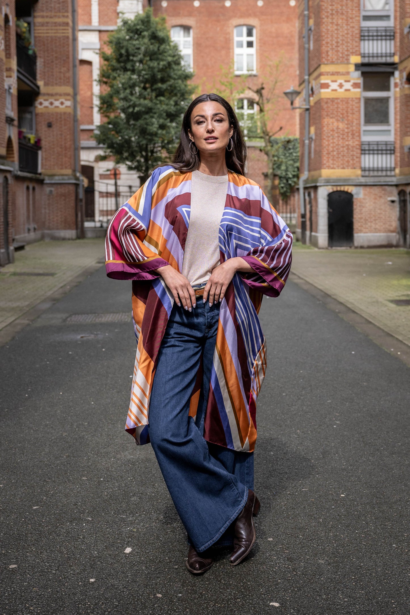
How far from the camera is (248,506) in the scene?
130 inches

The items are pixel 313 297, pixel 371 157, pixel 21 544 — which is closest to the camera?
pixel 21 544

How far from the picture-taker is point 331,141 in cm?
2603

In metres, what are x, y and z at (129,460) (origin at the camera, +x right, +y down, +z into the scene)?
(-0.48, 0.97, 4.66)

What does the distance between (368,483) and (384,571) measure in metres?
1.10

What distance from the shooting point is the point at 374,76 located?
25969 mm

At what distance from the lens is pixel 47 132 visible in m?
31.7

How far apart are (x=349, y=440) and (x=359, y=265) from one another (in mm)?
14762

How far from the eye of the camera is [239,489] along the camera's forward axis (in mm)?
3270

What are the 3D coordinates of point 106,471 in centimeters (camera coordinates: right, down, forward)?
(-60, 99, 445)

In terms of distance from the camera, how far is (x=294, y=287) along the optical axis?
49.4 feet

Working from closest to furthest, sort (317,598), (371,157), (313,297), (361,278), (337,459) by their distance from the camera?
(317,598) < (337,459) < (313,297) < (361,278) < (371,157)

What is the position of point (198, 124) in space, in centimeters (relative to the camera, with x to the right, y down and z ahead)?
(-3, -81, 327)

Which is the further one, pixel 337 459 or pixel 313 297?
pixel 313 297

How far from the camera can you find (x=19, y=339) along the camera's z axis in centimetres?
918

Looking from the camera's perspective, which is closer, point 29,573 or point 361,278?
point 29,573

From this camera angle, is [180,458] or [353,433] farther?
[353,433]

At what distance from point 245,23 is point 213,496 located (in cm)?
4800

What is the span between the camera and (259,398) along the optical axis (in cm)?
633

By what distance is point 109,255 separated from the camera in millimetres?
3203

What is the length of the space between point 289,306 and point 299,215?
1989cm

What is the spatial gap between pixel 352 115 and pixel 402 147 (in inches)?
82.9

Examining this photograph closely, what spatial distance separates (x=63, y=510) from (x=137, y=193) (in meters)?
1.73
